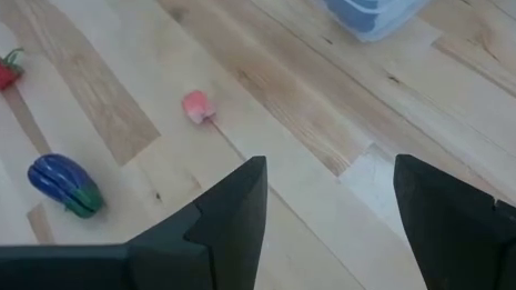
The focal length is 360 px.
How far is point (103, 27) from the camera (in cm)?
42.1
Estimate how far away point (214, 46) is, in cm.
38.2
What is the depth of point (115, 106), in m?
0.36
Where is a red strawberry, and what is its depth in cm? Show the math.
Position in the image: (1, 71)
Opposite edges: (0, 57), (5, 88)
Apparent size = √((5 - 0)² + (88 - 57)²) = 31 px
True size ≈ 3.3 cm
Distance from the camera = focal length · true size / apparent size = 360 · 3.3 / 31 = 38.3 cm
